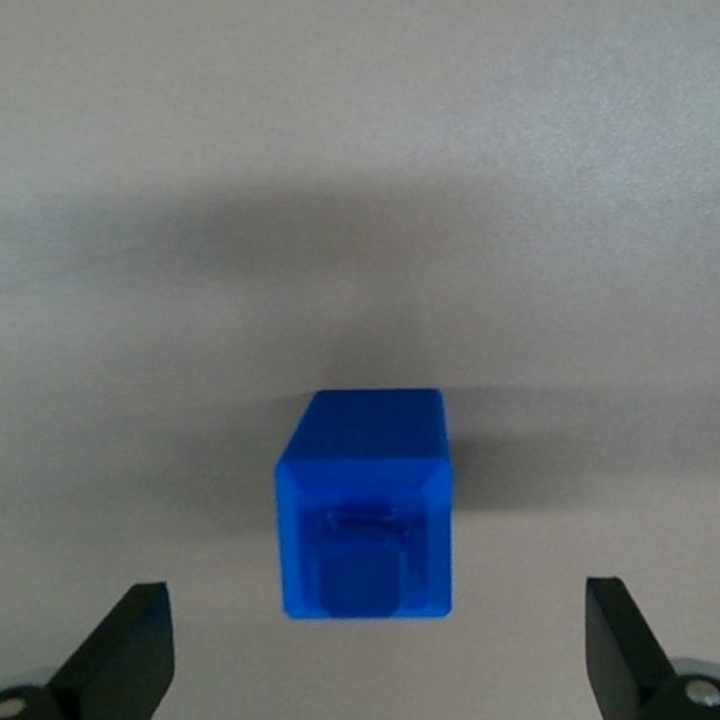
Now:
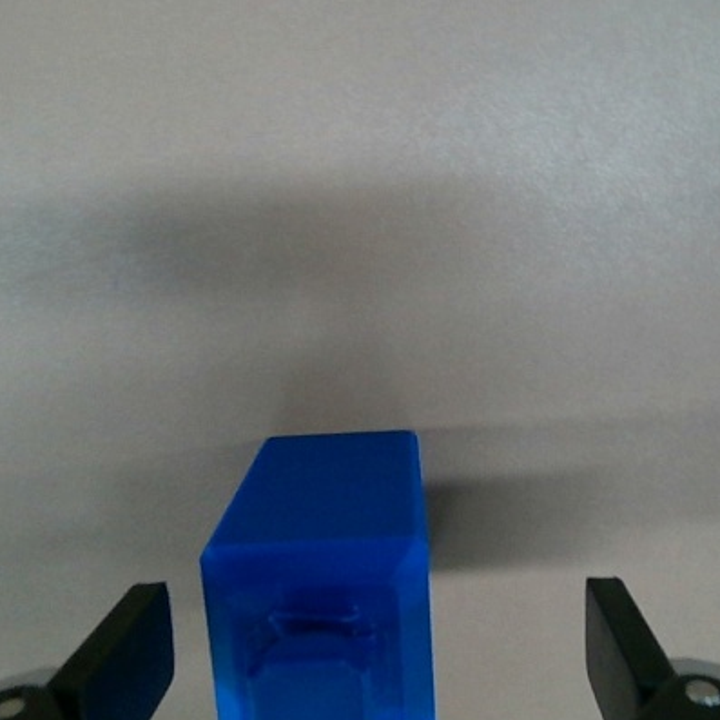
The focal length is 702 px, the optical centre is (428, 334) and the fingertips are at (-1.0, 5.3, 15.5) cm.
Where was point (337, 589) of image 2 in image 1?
[380, 495]
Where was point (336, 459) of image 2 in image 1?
[376, 408]
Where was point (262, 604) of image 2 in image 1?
[322, 503]
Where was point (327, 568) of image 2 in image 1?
[373, 481]
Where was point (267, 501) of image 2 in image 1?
[322, 434]
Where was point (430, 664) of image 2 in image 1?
[451, 560]
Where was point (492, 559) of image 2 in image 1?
[501, 503]
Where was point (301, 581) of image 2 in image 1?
[352, 488]
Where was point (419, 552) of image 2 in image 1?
[444, 470]
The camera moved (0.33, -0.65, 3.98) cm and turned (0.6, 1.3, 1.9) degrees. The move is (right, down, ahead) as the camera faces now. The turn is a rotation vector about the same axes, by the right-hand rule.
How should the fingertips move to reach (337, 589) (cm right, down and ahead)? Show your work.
Same point in image 1: (380, 495)
Lens distortion: small
Without the rotation = (380, 495) rotated by (-0.6, -1.3, -1.9) degrees = (369, 505)
Disparity in y = 505 - 589 = -84 px
Pixels from centre = 505 - 334 = 171 px
Depth = (focal length * move down - pixels from centre * move ahead) / disparity = (702 * (-0.65) - 171 * 3.98) / (-84) = (-456.3 - 680.58) / (-84) = -1136.88 / (-84) = 13.5 cm
Right of the camera = (x - centre x) * depth / focal length = (337 - 428) * 13.5 / 702 = -1.8 cm
Down from the camera = (y - centre y) * depth / focal length = (589 - 334) * 13.5 / 702 = 4.9 cm
From the fingertips = (right, down, depth) - fingertips = (-1.8, 4.9, 13.5) - (-1.0, 5.3, 15.5) = (-0.8, -0.4, -2.0) cm
Between the fingers? yes
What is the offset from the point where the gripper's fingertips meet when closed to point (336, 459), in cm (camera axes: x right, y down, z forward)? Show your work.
Same point in image 1: (376, 408)
Lens distortion: small
Without the rotation = (376, 408) rotated by (-0.6, -1.3, -1.9) degrees = (363, 418)
Disparity in y = 418 - 459 = -41 px
Pixels from centre = 418 - 334 = 84 px
Depth = (focal length * move down - pixels from centre * move ahead) / disparity = (702 * (-0.65) - 84 * 3.98) / (-41) = (-456.3 - 334.32) / (-41) = -790.62 / (-41) = 19.3 cm
Right of the camera = (x - centre x) * depth / focal length = (336 - 428) * 19.3 / 702 = -2.5 cm
Down from the camera = (y - centre y) * depth / focal length = (459 - 334) * 19.3 / 702 = 3.4 cm
From the fingertips = (right, down, depth) - fingertips = (-2.5, 3.4, 19.3) - (-1.0, 5.3, 15.5) = (-1.5, -1.9, 3.8) cm
Between the fingers? no
